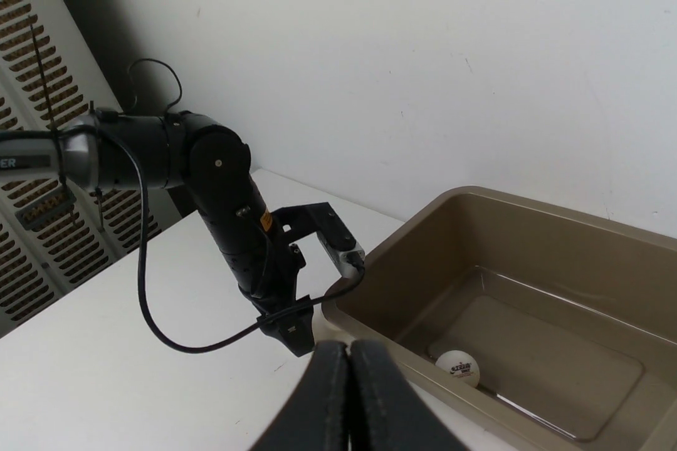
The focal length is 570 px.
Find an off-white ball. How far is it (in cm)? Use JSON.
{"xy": [457, 362], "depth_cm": 52.7}
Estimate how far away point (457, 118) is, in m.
0.596
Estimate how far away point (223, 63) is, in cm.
89.8
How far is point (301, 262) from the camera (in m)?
0.540
